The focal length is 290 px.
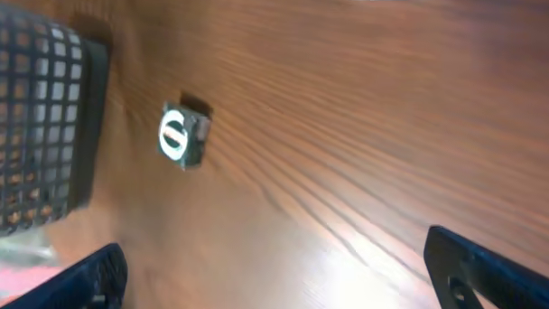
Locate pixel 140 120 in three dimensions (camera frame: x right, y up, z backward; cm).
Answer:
(-19.8, 5.0, -42.6)

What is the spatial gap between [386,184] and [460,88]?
8.0 cm

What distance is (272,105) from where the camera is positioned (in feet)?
0.920

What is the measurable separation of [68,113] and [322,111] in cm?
42.6

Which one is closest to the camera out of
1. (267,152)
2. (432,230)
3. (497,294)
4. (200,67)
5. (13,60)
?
(497,294)

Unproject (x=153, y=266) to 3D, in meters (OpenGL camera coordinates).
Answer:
(-0.177, -0.165, -0.423)

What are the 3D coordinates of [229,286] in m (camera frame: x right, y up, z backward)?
(-0.051, -0.149, -0.329)

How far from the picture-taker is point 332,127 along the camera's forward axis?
24.4 centimetres

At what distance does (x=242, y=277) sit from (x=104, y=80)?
399mm

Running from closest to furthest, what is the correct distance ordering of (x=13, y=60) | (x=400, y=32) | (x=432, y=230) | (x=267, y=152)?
(x=432, y=230), (x=400, y=32), (x=267, y=152), (x=13, y=60)

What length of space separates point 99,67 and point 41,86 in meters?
0.088

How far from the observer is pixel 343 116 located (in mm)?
238

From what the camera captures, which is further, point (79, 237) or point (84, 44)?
point (79, 237)

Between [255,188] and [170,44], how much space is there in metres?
0.224

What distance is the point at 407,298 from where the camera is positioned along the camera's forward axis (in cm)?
21.6

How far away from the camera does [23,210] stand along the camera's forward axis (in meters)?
0.465

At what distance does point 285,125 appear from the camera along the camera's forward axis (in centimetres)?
27.2

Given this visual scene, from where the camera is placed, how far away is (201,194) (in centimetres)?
35.0

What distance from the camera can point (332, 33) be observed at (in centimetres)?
24.0

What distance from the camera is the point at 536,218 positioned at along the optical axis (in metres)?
0.172

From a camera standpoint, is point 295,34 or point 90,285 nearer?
point 90,285

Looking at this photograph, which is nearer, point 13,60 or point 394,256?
point 394,256

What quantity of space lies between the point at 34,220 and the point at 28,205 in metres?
0.036
